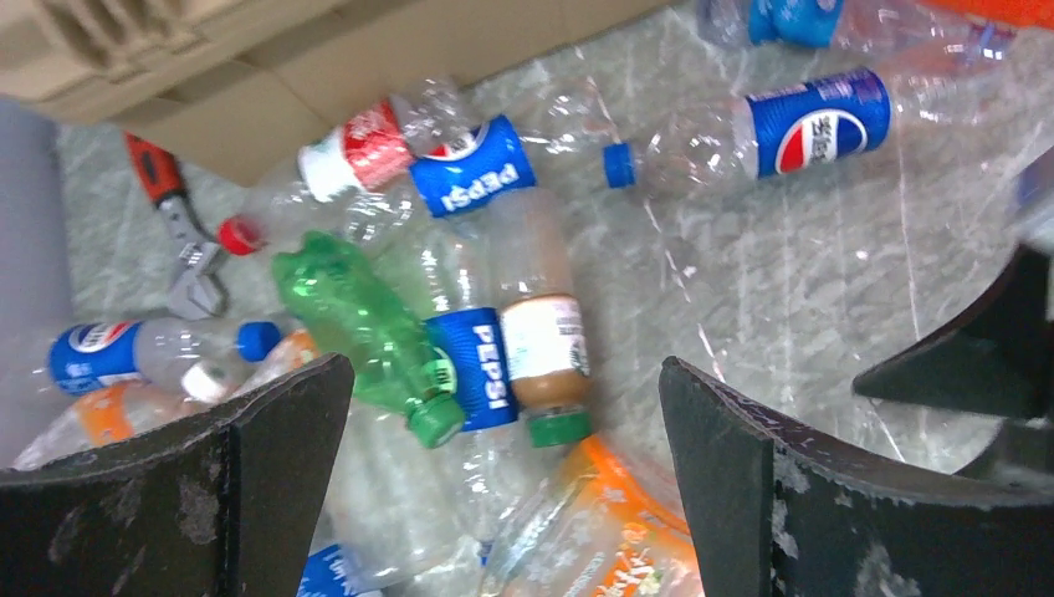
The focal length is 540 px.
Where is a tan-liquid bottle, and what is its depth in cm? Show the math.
Position in the image: (540, 310)
Endpoints: (518, 190), (562, 442)
Span in the image = √((562 − 518)² + (442 − 190)²) = 256 px
Real span ≈ 16.9 cm
Depth = focal length × real span ÷ span in the image = 540 × 16.9 ÷ 256 = 35.6 cm
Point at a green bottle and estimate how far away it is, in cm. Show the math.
Position in the image: (353, 314)
Endpoints: (302, 248), (449, 438)
Span in the image = √((449 − 302)² + (438 − 248)²) = 240 px
Real span ≈ 15.4 cm
Depth = focal length × real span ÷ span in the image = 540 × 15.4 ÷ 240 = 34.6 cm
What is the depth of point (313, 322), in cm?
33.5
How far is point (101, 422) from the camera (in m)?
0.367
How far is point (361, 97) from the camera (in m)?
0.403
